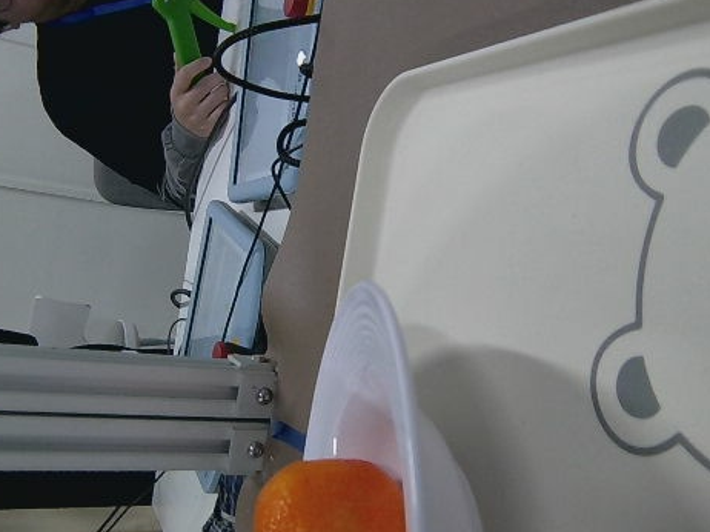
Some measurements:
The distance between the lens and pixel (323, 71) is 42.6 cm.
The distance between the lens and pixel (561, 380) is 22.0 cm.
For pixel (637, 49) versus pixel (467, 426), closer to the camera is pixel (637, 49).
Between pixel (541, 140) and pixel (641, 511), the one more in the foreground is pixel (641, 511).
